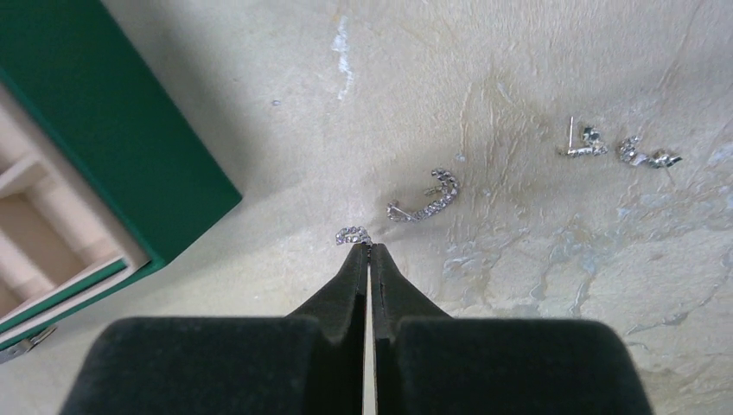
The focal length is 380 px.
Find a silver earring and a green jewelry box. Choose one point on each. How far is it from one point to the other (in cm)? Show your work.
Silver earring: at (663, 159), depth: about 13.9 cm
Green jewelry box: at (117, 189), depth: about 12.3 cm
Offset across the image: about 19.4 cm
Depth offset = 13.9 - 12.3 = 1.6 cm
Total distance = sqrt(offset across the image^2 + depth offset^2) = sqrt(19.4^2 + 1.6^2) = 19.5 cm
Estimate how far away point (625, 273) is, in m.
0.16
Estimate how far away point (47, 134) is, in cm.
11.2
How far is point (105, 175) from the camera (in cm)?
12.1
